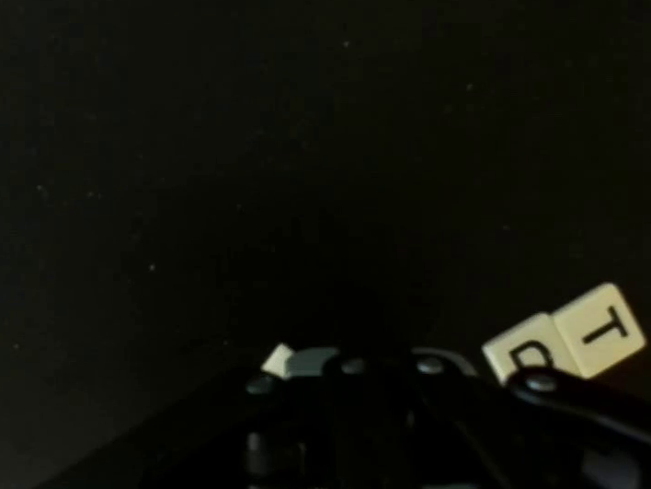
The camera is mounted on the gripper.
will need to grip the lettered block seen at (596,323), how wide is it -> 1.9 cm
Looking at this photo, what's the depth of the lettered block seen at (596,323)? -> 17.7 cm
